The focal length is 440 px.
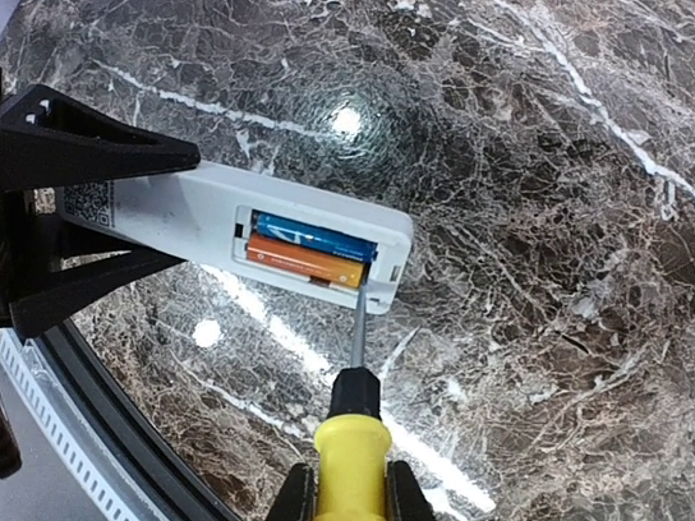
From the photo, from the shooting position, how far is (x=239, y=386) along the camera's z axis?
10.21 inches

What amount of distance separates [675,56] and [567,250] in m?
0.135

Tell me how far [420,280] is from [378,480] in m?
0.152

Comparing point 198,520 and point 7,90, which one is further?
point 7,90

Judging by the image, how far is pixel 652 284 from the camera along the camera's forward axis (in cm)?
18.8

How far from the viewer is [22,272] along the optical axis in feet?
0.439

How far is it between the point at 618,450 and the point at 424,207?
0.172 meters

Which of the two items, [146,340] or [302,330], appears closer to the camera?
[302,330]

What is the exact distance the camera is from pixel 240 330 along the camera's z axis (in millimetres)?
259

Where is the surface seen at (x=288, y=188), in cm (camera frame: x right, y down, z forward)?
(-2.1, -2.5, 15.0)

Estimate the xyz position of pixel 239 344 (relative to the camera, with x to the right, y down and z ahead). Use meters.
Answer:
(-0.066, 0.051, 0.260)

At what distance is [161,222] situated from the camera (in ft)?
0.506

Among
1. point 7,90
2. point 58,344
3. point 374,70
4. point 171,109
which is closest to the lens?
point 374,70

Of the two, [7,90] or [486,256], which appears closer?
[486,256]

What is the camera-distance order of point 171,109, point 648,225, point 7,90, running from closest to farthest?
point 648,225 < point 171,109 < point 7,90

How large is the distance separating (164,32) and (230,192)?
236 millimetres

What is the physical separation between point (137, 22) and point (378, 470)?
0.372 meters

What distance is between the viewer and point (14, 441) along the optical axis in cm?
7.0

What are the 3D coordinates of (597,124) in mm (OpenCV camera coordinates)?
(132, -72, 198)

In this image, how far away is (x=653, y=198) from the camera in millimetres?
189

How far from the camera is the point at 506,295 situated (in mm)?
213

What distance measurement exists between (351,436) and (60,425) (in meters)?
0.356

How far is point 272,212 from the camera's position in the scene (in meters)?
0.146
